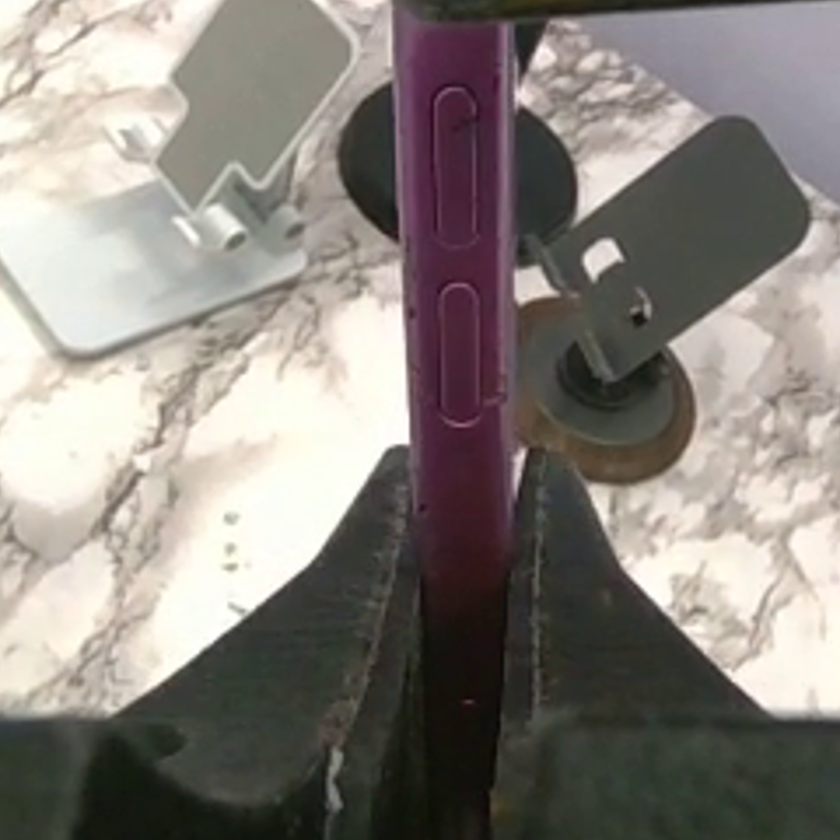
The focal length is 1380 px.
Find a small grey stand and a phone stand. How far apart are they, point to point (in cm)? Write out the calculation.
Small grey stand: pixel (120, 271), depth ≈ 52.7 cm
Phone stand: pixel (687, 236), depth ≈ 51.5 cm
Offset across the image ≈ 21.7 cm
Depth offset = 52.7 - 51.5 = 1.2 cm
Straight-line distance = √(offset across the image² + depth offset²) = √(21.7² + 1.2²) = 21.7 cm
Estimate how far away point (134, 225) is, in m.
0.55
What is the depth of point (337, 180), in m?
0.61
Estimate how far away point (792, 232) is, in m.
0.49
